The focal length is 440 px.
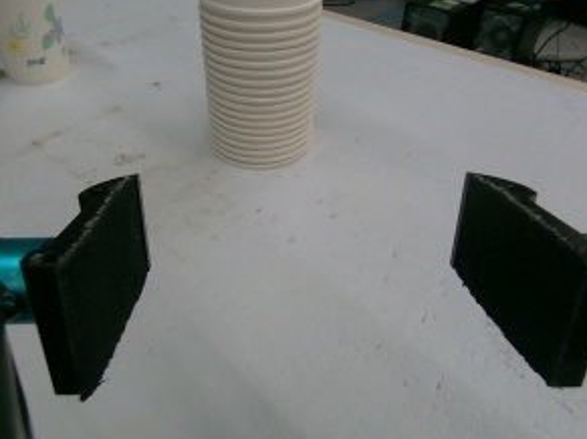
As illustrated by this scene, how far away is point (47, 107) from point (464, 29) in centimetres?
162.5

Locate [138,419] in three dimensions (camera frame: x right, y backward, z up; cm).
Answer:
(-6.1, -16.8, -7.9)

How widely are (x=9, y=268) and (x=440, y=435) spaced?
0.161 meters

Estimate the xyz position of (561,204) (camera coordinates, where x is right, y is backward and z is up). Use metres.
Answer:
(0.164, -0.278, 0.009)

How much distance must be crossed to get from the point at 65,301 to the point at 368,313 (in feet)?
0.536

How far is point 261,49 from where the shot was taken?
242 millimetres

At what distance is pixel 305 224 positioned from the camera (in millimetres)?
255

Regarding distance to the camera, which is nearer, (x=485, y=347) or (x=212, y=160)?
(x=485, y=347)

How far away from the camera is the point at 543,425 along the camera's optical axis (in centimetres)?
17.5

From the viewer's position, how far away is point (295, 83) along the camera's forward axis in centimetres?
26.4

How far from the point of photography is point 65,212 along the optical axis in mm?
254

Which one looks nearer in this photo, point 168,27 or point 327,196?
point 327,196

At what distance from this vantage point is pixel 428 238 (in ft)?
0.820

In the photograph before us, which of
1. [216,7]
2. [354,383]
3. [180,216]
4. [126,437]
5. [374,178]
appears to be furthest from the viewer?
[374,178]

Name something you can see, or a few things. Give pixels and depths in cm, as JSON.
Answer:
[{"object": "single cup", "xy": [21, 31], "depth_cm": 34.4}]

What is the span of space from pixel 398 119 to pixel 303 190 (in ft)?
0.388

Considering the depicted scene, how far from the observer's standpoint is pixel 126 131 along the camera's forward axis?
322 millimetres

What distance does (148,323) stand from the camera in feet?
0.657
